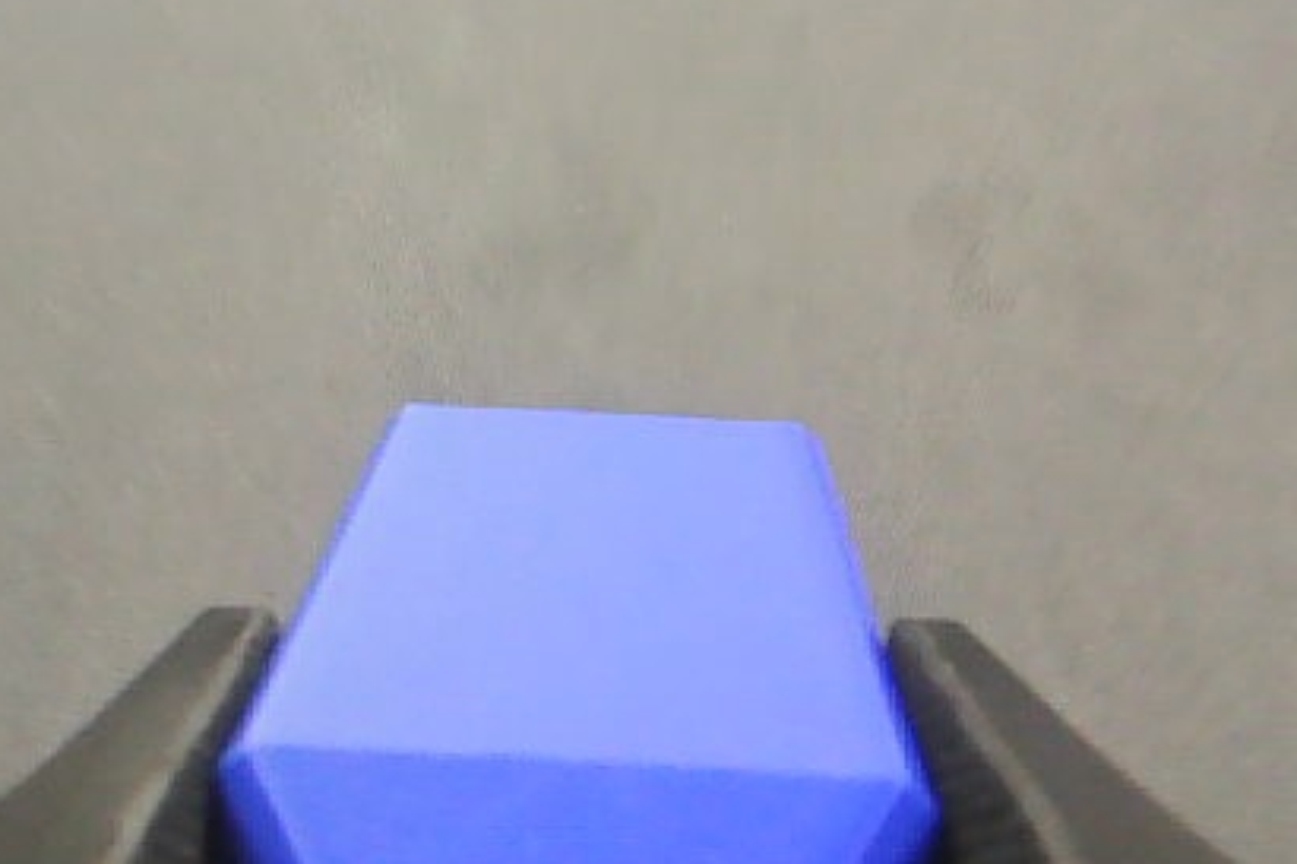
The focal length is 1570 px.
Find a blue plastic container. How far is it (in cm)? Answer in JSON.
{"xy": [577, 808], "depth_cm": 9.2}
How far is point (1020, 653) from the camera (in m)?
0.360
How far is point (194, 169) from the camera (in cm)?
44.1
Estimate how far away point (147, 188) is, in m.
0.435
